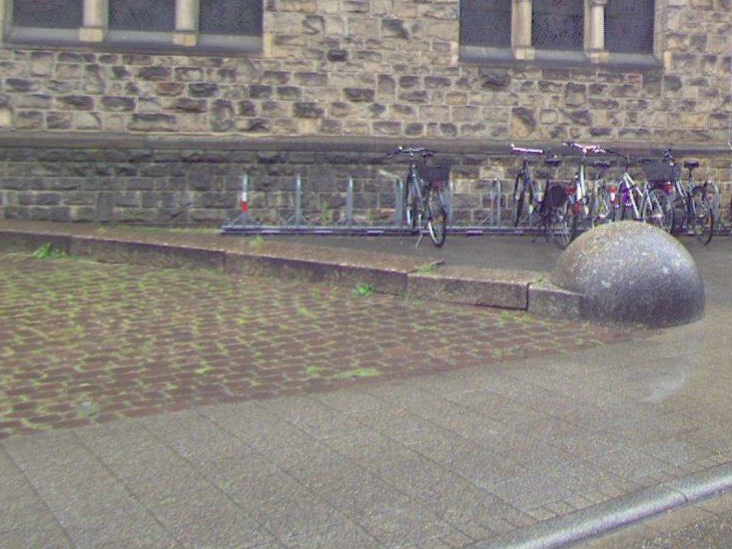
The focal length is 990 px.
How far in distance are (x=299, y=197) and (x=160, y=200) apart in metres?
1.70

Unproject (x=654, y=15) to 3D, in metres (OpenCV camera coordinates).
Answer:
(3.99, -3.45, 13.15)

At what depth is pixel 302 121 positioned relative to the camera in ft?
41.4

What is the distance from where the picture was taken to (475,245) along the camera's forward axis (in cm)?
1132

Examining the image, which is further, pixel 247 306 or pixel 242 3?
pixel 242 3

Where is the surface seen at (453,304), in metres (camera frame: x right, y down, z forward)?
(0.70, 0.24, 7.96)

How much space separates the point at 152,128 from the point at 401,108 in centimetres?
297

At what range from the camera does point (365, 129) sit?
41.6 feet

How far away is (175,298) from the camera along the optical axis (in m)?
7.99

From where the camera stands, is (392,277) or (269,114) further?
(269,114)

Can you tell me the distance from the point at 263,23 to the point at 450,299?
5.67 m

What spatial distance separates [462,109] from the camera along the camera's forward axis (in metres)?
12.7

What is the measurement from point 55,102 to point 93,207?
4.12 feet

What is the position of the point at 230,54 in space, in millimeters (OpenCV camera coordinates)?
(-1622, -2591, 12444)

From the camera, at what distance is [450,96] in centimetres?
1269

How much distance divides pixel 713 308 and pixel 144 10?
807 cm

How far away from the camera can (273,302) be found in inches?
314

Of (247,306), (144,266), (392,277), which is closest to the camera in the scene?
(247,306)

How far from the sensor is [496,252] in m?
10.8

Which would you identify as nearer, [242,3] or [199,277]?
[199,277]

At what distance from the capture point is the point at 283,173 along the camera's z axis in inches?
494

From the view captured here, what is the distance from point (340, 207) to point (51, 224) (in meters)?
3.66

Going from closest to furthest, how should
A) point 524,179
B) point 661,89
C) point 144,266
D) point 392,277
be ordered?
point 392,277 → point 144,266 → point 524,179 → point 661,89
